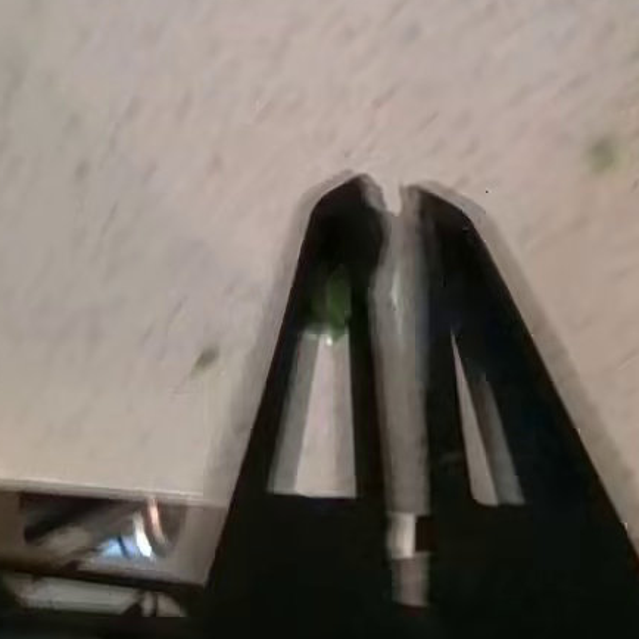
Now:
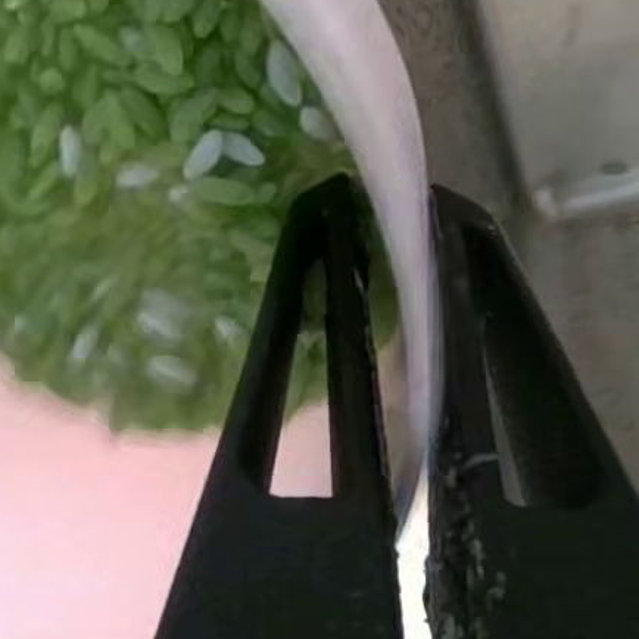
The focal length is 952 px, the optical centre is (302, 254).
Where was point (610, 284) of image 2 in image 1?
out of view
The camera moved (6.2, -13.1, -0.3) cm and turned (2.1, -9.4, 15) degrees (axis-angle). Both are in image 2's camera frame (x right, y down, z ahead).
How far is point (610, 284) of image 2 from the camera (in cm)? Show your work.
Same point in image 1: out of view, so can't triangulate
Estimated depth ≈ 32.1 cm
